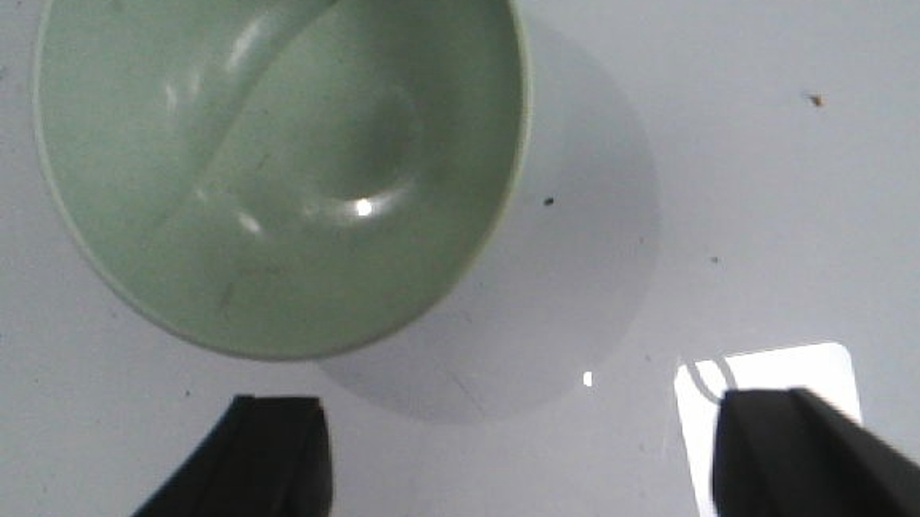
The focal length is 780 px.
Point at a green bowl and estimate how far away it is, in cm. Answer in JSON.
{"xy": [281, 85], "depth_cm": 26.6}
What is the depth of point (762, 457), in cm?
9.5
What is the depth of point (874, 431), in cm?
24.6
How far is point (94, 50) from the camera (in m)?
0.230
